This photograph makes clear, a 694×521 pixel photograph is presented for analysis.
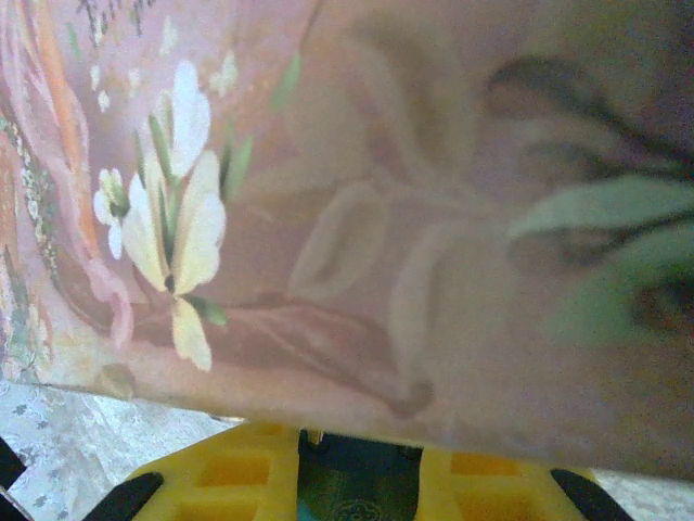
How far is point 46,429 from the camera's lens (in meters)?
0.54

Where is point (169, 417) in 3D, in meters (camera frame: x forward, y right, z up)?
(0.259, -0.110, -0.096)

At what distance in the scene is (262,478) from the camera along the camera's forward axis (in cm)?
6.4

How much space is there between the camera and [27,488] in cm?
51.4

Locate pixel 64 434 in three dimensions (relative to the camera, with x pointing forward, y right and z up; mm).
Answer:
(443, -300, -184)

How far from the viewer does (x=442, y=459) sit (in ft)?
0.21

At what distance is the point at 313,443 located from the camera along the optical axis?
7.0cm

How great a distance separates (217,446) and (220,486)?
0.01 m

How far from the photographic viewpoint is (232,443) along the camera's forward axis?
7.1 centimetres

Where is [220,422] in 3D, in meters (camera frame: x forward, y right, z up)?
(0.219, -0.066, -0.084)

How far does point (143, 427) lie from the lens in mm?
290

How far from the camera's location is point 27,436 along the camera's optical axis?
0.53 m

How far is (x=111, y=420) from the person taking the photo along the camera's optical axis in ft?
1.10

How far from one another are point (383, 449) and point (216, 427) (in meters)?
0.18

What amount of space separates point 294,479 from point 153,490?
0.02 m
